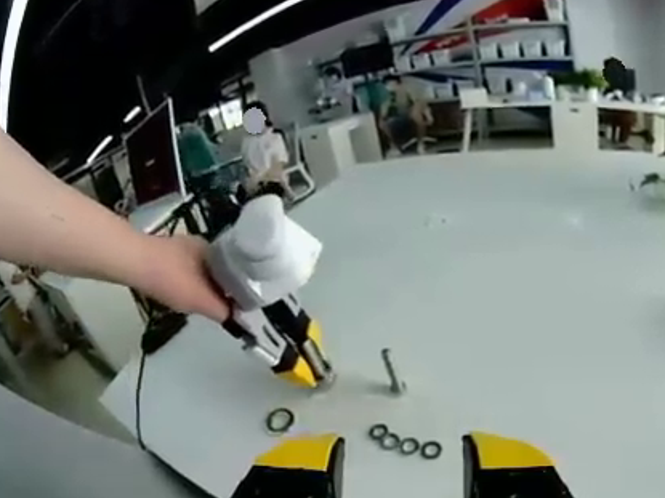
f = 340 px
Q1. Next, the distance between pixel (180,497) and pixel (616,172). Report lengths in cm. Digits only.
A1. 110.9

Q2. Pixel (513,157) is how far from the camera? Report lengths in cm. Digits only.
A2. 92.8

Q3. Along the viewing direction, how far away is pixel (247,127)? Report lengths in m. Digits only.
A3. 2.587

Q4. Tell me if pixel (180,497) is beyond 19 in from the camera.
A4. No

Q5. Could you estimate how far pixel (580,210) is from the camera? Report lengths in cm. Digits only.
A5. 52.7

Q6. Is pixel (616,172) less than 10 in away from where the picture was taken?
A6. No

